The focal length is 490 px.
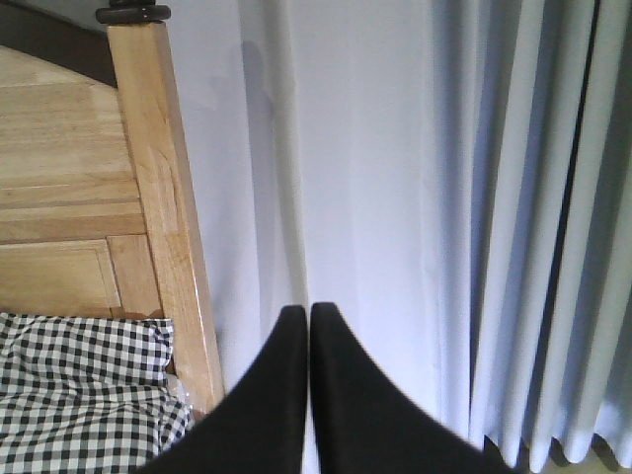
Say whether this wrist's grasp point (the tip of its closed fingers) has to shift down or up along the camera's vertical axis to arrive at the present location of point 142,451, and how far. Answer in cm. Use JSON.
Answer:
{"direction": "down", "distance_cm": 26.2}

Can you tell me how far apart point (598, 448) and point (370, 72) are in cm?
107.3

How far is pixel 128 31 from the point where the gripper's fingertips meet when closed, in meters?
0.59

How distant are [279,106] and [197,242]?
244 mm

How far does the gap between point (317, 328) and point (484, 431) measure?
3.979 ft

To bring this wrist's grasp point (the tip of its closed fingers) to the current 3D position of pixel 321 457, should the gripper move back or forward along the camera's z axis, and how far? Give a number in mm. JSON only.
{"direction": "back", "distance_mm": 19}

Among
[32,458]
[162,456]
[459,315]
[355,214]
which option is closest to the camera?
[162,456]

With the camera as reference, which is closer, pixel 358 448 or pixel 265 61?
pixel 358 448

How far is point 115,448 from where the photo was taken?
2.011ft

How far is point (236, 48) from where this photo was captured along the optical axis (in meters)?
0.76

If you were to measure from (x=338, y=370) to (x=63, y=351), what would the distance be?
0.76 metres

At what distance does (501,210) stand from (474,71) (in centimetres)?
25.5

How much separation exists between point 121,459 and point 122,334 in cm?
20.2

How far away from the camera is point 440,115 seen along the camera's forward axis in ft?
2.73

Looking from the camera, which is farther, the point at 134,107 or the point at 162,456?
the point at 134,107

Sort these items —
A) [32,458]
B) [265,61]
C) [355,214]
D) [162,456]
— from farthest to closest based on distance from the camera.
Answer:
[355,214]
[265,61]
[32,458]
[162,456]

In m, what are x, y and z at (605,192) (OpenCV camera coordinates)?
(0.562, -0.043, 0.931)

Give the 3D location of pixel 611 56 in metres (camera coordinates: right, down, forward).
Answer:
(0.491, -0.255, 0.798)

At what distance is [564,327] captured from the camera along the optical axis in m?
0.96

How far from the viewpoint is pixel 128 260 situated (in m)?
0.75

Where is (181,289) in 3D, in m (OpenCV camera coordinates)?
(-0.190, 0.114, 0.750)

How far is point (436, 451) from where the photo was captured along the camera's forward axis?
0.06 metres

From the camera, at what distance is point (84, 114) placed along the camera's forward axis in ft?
2.20

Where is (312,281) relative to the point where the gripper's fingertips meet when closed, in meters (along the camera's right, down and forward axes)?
(0.010, 0.078, 0.672)

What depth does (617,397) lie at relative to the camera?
1092 mm

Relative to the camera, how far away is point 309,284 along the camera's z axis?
79.0 cm
